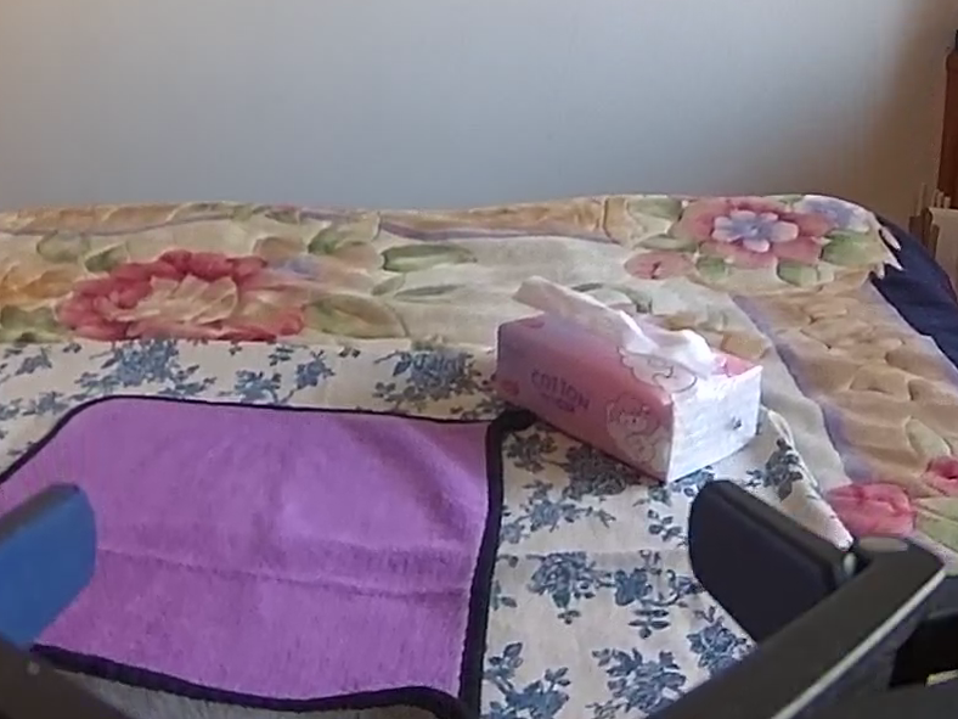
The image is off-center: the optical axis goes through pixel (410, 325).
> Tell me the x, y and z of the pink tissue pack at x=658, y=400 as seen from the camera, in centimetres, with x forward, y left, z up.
[50.1, -15.0, -7.0]
